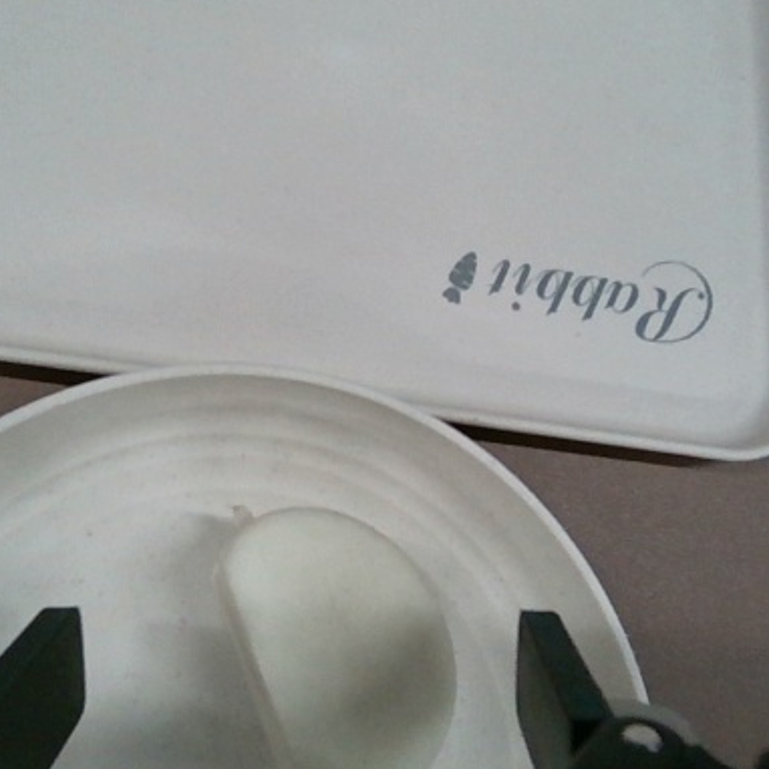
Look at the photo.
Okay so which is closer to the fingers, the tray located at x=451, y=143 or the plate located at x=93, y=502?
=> The plate
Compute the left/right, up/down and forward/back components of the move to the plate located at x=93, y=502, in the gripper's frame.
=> Left by 0.050 m / up by 0.028 m / forward by 0.021 m
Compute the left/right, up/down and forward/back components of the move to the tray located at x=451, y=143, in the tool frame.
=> Right by 0.041 m / up by 0.122 m / forward by 0.081 m
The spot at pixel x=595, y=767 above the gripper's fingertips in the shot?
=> No
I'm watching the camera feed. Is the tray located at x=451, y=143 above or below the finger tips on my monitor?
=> Above
